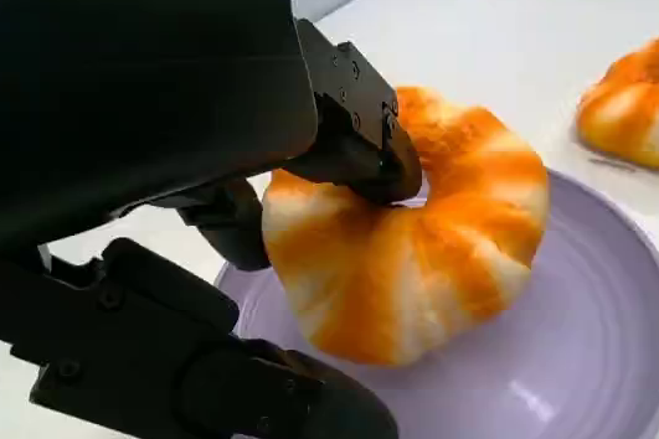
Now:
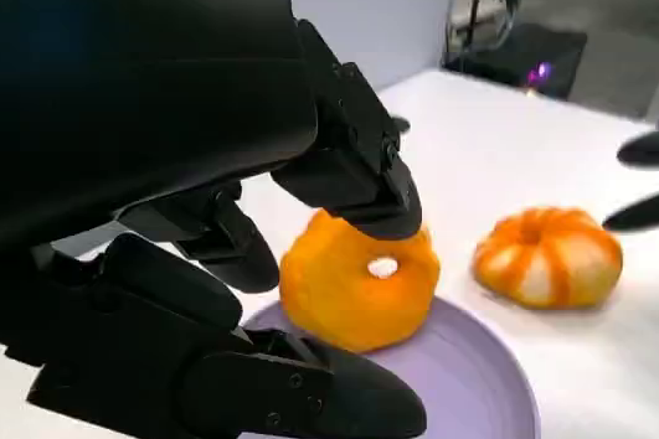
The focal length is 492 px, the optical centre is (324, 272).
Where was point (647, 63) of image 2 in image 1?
out of view
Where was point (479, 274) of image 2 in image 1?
[583, 135]
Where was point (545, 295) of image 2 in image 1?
out of view
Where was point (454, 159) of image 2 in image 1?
[549, 1]
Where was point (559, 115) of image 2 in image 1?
out of view
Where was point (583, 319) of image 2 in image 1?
out of view
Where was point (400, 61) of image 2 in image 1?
out of view
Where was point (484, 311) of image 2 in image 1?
[592, 181]
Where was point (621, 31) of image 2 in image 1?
out of view
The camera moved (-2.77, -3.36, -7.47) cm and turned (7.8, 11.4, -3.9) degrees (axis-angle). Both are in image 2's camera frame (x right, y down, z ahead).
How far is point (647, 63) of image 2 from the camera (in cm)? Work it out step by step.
Same point in image 1: out of view, so can't triangulate
Depth by eye: about 245.9 cm
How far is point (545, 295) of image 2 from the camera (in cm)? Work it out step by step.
Same point in image 1: out of view, so can't triangulate
Depth by eye: about 35.6 cm
